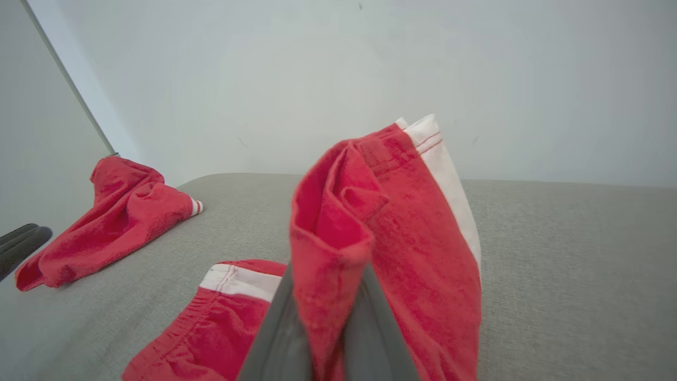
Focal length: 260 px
Estimate, in the real 3D scene, the distance from pixel <440, 71> to pixel <149, 112>.
(a) 1.302m (b) 0.571m (c) 0.862m

c

Is pixel <440, 71> at less than 0.25m from the camera?
(a) No (b) Yes

a

closest to cam between pixel <149, 112> and pixel <487, 48>?
(a) pixel <149, 112> (b) pixel <487, 48>

b

Guess how far pixel <49, 196> is from the lens.
(a) 0.537m (b) 0.755m (c) 0.382m

b

Which of pixel <494, 98> and pixel <187, 235> is at the greater distance from the camera?
(a) pixel <494, 98> (b) pixel <187, 235>

a

Checking: how far is pixel <72, 67> from my camera right now?
(a) 0.474m (b) 0.800m

b

Could you work out the distance between pixel <494, 98> and pixel <49, 196>?
(a) 5.829m (b) 1.195m (c) 3.437m (d) 2.026m

b

